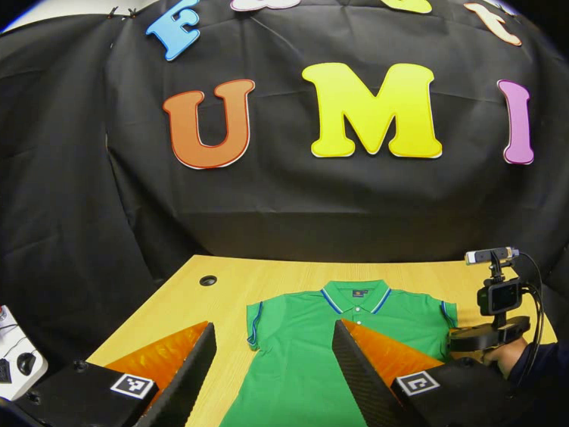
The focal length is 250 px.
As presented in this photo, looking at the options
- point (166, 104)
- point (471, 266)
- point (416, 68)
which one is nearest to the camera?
point (416, 68)

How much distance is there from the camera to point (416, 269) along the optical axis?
0.595 meters

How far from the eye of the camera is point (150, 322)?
0.471 m

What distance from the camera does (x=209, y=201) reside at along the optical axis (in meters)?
0.710

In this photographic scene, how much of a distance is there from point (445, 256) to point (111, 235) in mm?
1122

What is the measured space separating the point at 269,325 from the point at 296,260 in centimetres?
29.1

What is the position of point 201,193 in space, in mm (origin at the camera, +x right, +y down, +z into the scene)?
(-253, -73, 710)

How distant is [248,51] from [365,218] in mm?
656

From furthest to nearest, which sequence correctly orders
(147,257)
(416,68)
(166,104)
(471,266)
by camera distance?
(147,257) → (166,104) → (471,266) → (416,68)

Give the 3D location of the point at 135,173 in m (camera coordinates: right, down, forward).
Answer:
(-0.514, -0.167, 0.716)

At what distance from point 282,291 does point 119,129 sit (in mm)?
826

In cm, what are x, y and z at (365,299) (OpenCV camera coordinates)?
(19.2, 22.5, 51.1)

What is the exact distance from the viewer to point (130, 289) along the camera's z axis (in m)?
0.772

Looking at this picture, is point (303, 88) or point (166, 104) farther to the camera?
point (166, 104)

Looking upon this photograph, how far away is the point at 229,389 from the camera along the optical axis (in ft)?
0.979

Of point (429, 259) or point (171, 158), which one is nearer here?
point (429, 259)

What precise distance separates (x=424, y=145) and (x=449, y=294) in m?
0.426

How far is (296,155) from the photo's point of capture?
62.2 cm

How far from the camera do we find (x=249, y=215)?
69.4 centimetres

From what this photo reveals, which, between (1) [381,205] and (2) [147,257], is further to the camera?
(2) [147,257]

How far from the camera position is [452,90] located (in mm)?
461

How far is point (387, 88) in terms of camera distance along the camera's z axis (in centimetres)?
51.0

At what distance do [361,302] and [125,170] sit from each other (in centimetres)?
88.0
